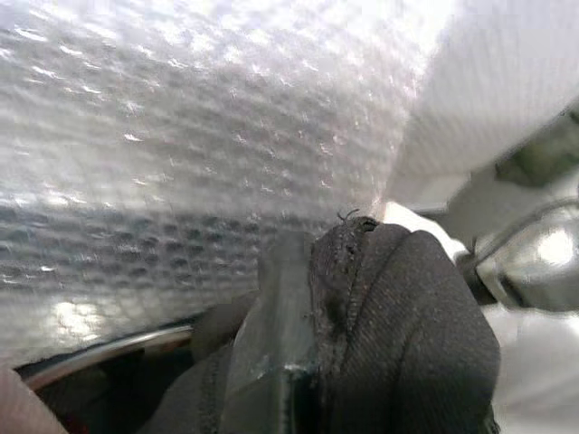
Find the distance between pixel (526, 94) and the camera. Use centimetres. 22.9 cm
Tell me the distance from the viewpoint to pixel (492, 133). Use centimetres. 25.4 cm
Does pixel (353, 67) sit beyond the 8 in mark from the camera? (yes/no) no
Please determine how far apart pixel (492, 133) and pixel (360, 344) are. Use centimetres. 24.2 cm
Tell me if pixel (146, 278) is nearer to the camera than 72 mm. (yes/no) no
